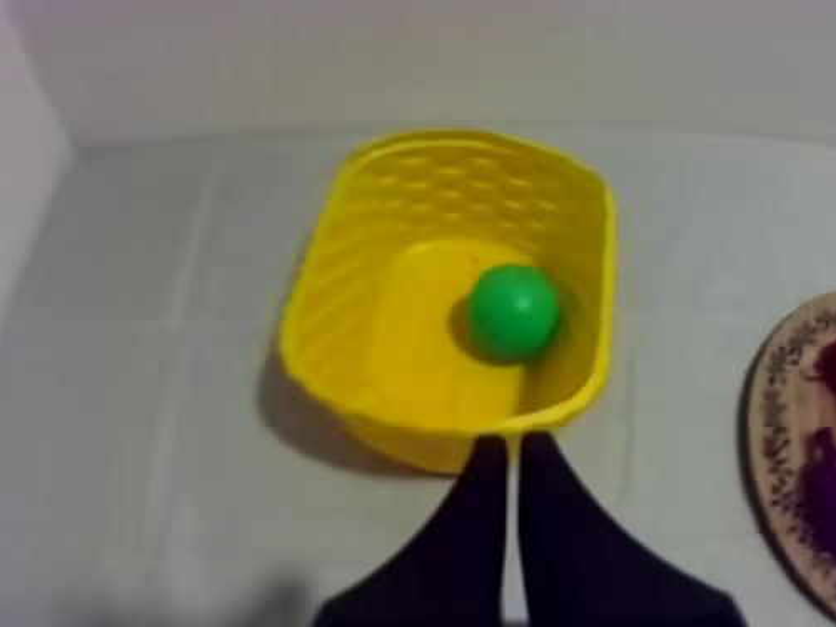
1. check: width of the pear < 0.052 meters?
[a] No [b] Yes
[a]
2. The board @ column 786, row 417 from the basket @ column 321, row 319, distance?
[a] 0.352 meters [b] 0.657 meters
[a]
